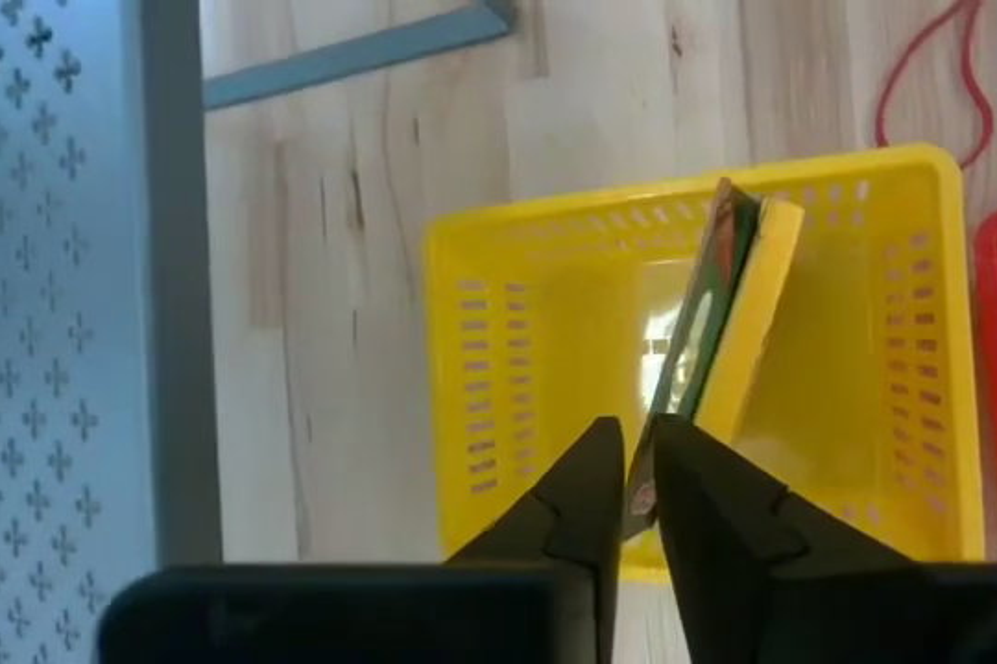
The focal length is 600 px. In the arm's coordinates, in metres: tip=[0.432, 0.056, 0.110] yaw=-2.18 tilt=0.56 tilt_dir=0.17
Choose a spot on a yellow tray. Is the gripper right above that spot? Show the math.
Yellow tray: at (477, 369)
Going straight down, the gripper lands at: (747, 402)
Offset right in the picture ≈ -0.082 m
Offset up in the picture ≈ 0.012 m
Picture right, in the arm's axes = (cos(yaw), sin(yaw)) = (cos(-2.18), sin(-2.18)) = (-0.572, -0.820)
Picture up, in the arm's axes = (-sin(yaw), cos(yaw)) = (0.820, -0.572)
Move = offset right × picture right + offset up × picture up = -0.082 × (-0.572, -0.820) + 0.012 × (0.820, -0.572) = (0.057, 0.060) m
Goal = tip + move = (0.432, 0.056) + (0.057, 0.060) = (0.489, 0.116) m
Length of the move = √(0.057² + 0.060²) = 0.083 m
Lined up (within 0.02 m)? 0.083 ≥ 0.02, so no
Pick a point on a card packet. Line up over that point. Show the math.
Card packet: at (717, 332)
Going straight down, the gripper lands at: (747, 402)
Offset right in the picture ≈ 0.012 m (as if seen from straight overhead; perspective puts the point's pixel left of the landing spot)
Offset up in the picture ≈ 0.019 m
Picture right, in the arm's axes = (cos(yaw), sin(yaw)) = (cos(-2.18), sin(-2.18)) = (-0.572, -0.820)
Picture up, in the arm's axes = (-sin(yaw), cos(yaw)) = (0.820, -0.572)
Move = offset right × picture right + offset up × picture up = 0.012 × (-0.572, -0.820) + 0.019 × (0.820, -0.572) = (0.009, -0.021) m
Goal = tip + move = (0.432, 0.056) + (0.009, -0.021) = (0.441, 0.035) m
Length of the move = √(0.009² + (-0.021)²) = 0.023 m
Lined up before moving (within 0.02 m)? 0.023 ≥ 0.02, so no
